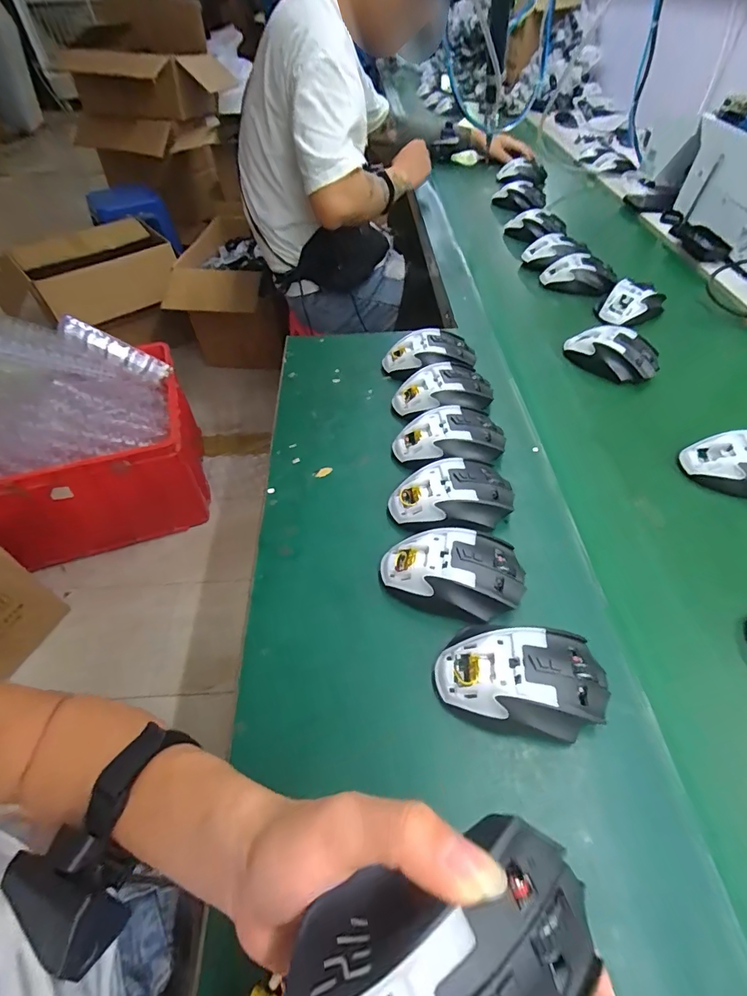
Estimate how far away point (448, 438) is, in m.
0.452
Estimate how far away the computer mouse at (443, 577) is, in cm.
37.3
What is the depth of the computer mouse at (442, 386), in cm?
52.7
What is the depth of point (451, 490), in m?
0.403
